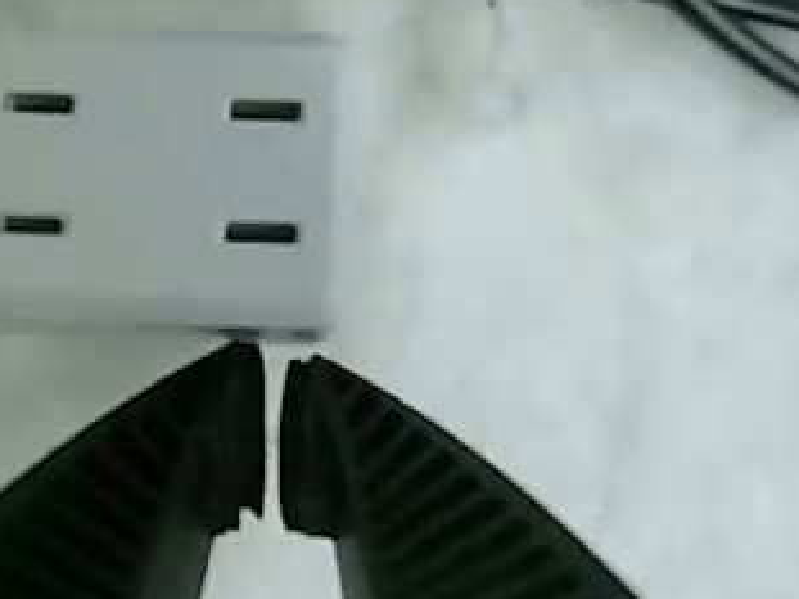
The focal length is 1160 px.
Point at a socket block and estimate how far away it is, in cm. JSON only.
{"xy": [104, 206], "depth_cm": 12.4}
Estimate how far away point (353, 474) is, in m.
0.113
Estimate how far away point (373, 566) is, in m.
0.101
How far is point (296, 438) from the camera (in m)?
0.125
